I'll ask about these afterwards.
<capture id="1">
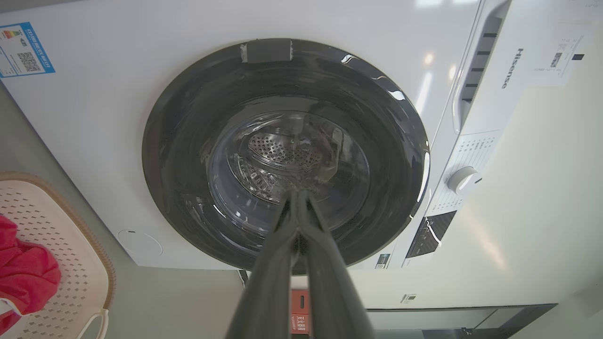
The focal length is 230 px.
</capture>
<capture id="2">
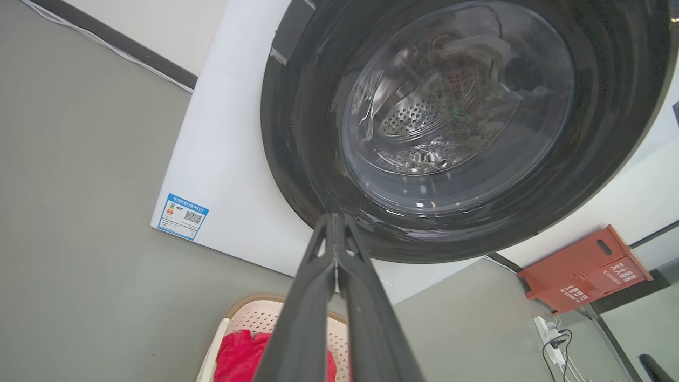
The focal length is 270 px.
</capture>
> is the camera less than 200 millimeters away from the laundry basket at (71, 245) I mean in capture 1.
No.
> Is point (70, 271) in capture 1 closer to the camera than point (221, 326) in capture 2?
No.
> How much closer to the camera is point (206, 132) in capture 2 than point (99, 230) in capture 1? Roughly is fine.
180 millimeters.
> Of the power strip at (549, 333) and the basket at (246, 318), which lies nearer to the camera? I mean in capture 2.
The basket.
